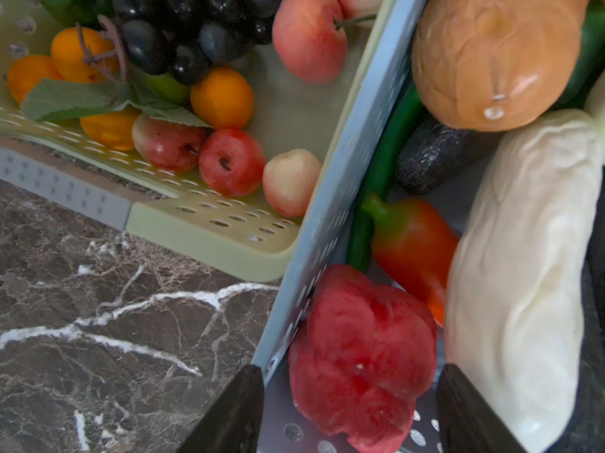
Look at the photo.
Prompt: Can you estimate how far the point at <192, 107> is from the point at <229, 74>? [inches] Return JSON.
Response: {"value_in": 1.1}

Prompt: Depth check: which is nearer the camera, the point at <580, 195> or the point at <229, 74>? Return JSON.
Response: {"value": "point at <580, 195>"}

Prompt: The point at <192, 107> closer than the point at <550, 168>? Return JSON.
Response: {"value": false}

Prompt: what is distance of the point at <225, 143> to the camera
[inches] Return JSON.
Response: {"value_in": 6.4}

